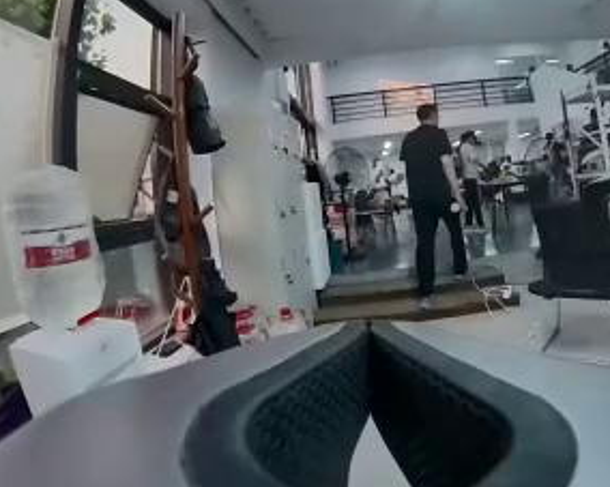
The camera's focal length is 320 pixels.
What's the depth to the stand at (177, 181)? (Unit: meters) Answer in a sentence.
It's 0.85 m away.
ok so the spot at (359, 131) and the spot at (142, 342), which one is further away from the camera in this shot
Answer in a sentence.
The spot at (359, 131), it's more distant.
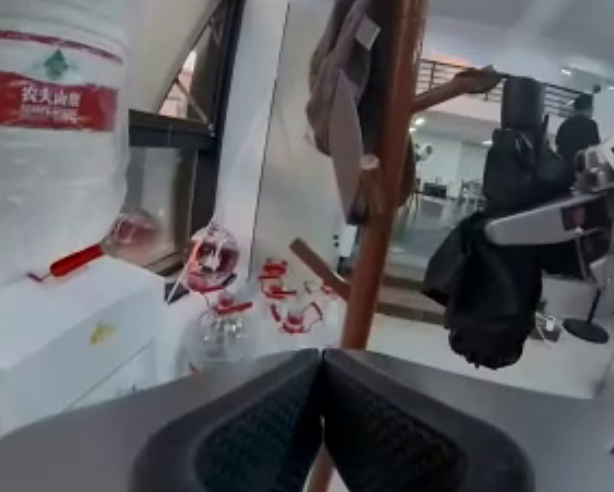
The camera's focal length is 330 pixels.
What's the depth to the peg at (453, 90)? (Unit: meters) Answer in a sentence.
It's 0.28 m away.
ok so the spot at (42, 35) and the spot at (103, 35), which one is further away from the camera in this shot
Answer in a sentence.
The spot at (103, 35), it's more distant.
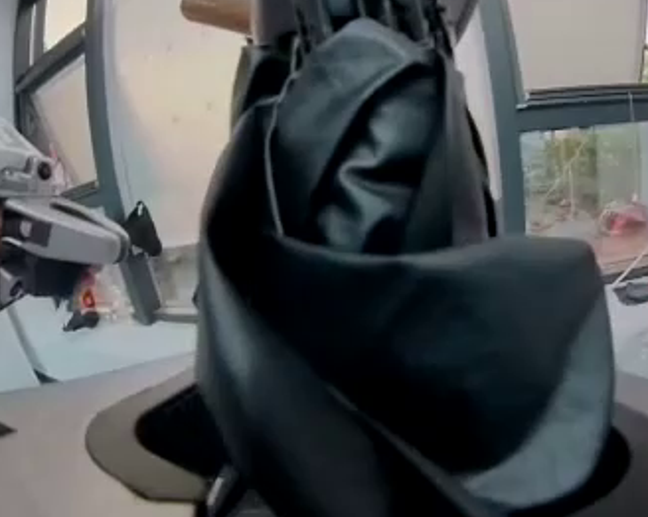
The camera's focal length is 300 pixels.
What's the depth to the spot at (516, 190)? (Unit: meters) Answer in a sentence.
It's 0.83 m away.
ok so the spot at (172, 99) and the spot at (639, 344), which one is further away from the camera in this shot
Answer in a sentence.
The spot at (172, 99), it's more distant.
